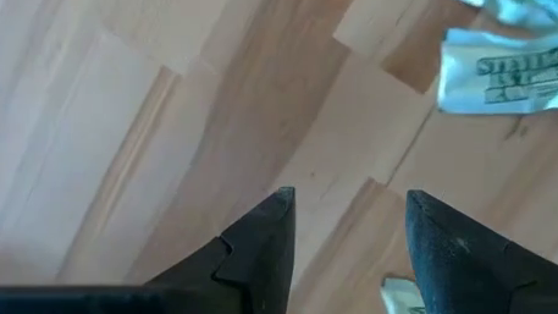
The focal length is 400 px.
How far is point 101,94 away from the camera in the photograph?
18.2 centimetres

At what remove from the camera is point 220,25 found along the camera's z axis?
165 millimetres

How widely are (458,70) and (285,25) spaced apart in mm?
71

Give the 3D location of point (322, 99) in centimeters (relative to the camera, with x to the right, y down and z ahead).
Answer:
(1.8, -2.4, 16.1)

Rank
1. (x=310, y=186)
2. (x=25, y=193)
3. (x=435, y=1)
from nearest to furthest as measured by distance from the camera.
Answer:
(x=435, y=1), (x=310, y=186), (x=25, y=193)

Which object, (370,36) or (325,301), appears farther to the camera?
(325,301)

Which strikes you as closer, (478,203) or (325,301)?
(478,203)

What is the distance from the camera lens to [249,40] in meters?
0.163

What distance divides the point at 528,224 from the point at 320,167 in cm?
8.8

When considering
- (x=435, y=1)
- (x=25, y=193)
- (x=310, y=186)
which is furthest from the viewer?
(x=25, y=193)

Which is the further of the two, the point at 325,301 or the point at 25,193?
the point at 25,193

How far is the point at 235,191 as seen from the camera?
17.7 cm

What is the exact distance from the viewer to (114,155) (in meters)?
0.186

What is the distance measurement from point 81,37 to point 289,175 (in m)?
0.109

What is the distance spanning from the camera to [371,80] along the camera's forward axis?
15.5 cm

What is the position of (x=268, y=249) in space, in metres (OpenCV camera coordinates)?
(-0.002, 0.018, 0.078)

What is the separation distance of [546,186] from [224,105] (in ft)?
0.447

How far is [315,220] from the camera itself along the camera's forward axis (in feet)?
0.563

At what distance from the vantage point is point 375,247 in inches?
6.62

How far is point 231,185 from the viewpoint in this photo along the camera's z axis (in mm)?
177

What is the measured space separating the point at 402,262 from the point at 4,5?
0.680ft

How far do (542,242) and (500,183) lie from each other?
31 millimetres

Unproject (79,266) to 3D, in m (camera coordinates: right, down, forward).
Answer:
(-0.094, 0.052, 0.201)
